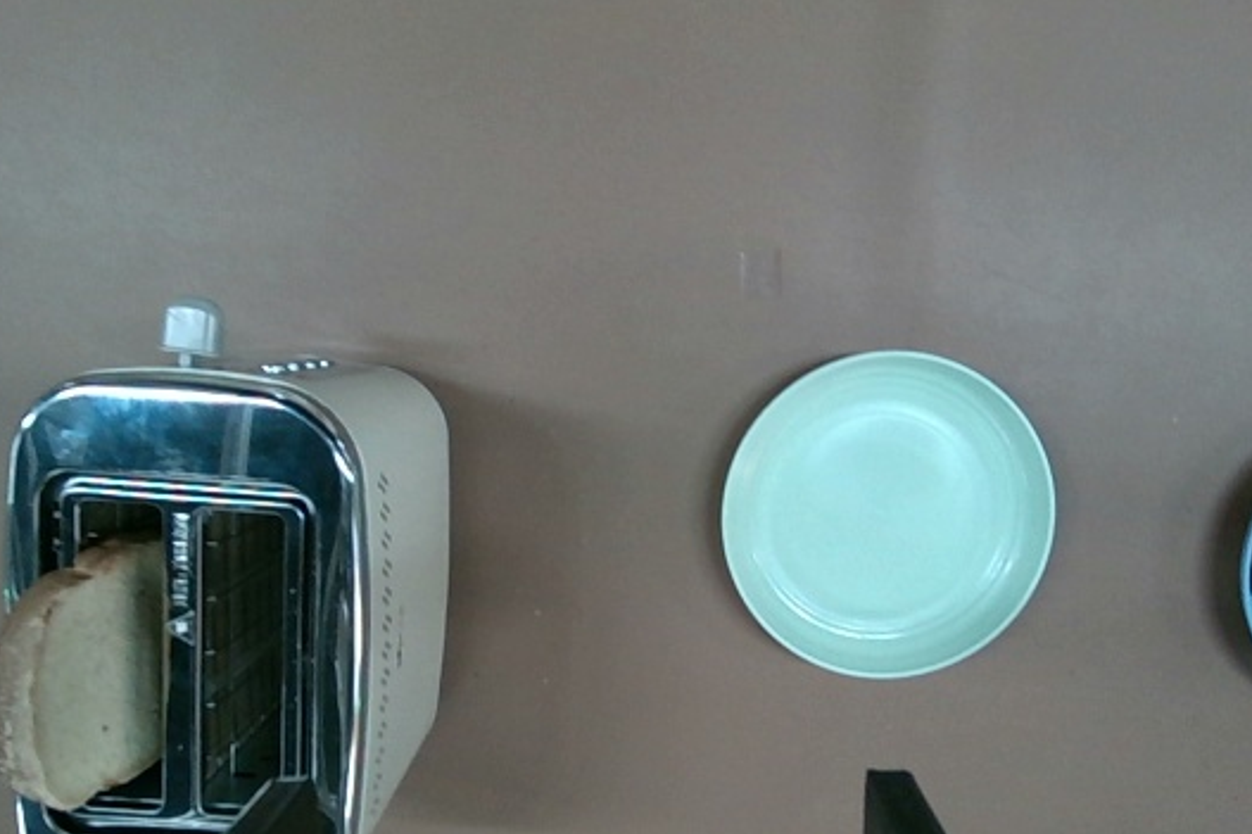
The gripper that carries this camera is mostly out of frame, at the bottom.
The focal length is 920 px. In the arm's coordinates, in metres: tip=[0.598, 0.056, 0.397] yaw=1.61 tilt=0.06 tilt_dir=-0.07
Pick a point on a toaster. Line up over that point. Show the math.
Toaster: pixel (286, 483)
Where the gripper would land: (643, 452)
Error right in the image ~ -0.144 m
Error up in the image ~ 0.019 m (as if seen from straight overhead; perspective puts the point's pixel below the landing spot)
Image right, in the arm's axes = (cos(yaw), sin(yaw)) = (cos(1.61), sin(1.61)) = (-0.039, 0.999)
Image up, in the arm's axes = (-sin(yaw), cos(yaw)) = (-0.999, -0.039)
Move = error right * image right + error up * image up = -0.144 * (-0.039, 0.999) + 0.019 * (-0.999, -0.039) = (-0.013, -0.145) m
Target = tip + move = (0.598, 0.056) + (-0.013, -0.145) = (0.585, -0.089) m
Length of the move = sqrt((-0.013)**2 + (-0.145)**2) = 0.146 m
Lined up already (within 0.02 m)? 0.146 >= 0.02, so no
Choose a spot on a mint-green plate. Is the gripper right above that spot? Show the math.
Mint-green plate: pixel (889, 497)
Where the gripper would land: (643, 452)
Error right in the image ~ 0.150 m
Error up in the image ~ -0.030 m
Image right, in the arm's axes = (cos(yaw), sin(yaw)) = (cos(1.61), sin(1.61)) = (-0.039, 0.999)
Image up, in the arm's axes = (-sin(yaw), cos(yaw)) = (-0.999, -0.039)
Move = error right * image right + error up * image up = 0.150 * (-0.039, 0.999) + (-0.030) * (-0.999, -0.039) = (0.024, 0.151) m
Target = tip + move = (0.598, 0.056) + (0.024, 0.151) = (0.622, 0.207) m
Length of the move = sqrt(0.024**2 + 0.151**2) = 0.153 m
Lined up (within 0.02 m)? 0.153 >= 0.02, so no
